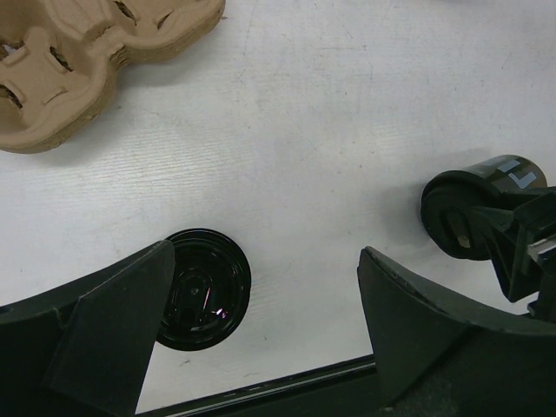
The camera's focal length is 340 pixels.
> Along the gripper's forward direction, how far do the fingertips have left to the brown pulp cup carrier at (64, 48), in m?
About 0.161 m.
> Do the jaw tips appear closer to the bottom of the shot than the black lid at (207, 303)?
No.
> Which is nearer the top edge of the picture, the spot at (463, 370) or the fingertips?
The fingertips.
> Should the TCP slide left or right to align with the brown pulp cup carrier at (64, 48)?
Left.
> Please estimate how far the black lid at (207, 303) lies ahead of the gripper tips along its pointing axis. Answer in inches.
About 1.5 in.
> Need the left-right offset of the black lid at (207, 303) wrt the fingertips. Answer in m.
0.053 m to the left.
